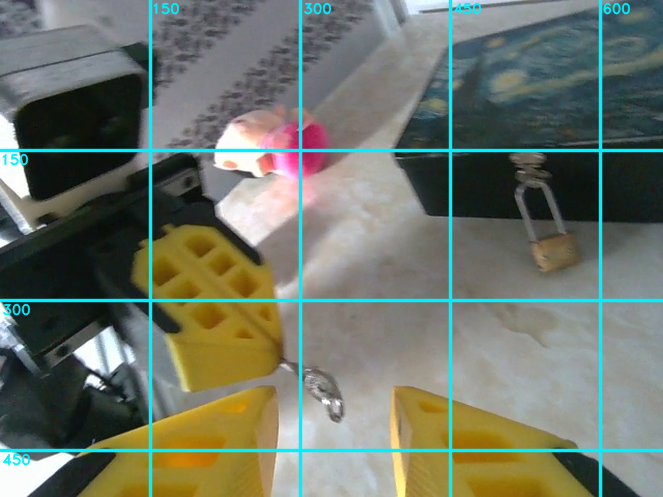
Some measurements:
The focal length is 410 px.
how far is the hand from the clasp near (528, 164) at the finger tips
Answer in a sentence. The gap between the jaw tips and the clasp near (528, 164) is about 27.9cm.
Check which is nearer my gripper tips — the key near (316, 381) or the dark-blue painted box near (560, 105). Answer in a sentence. When the key near (316, 381) and the dark-blue painted box near (560, 105) are compared by distance to the fingertips, the closer is the key.
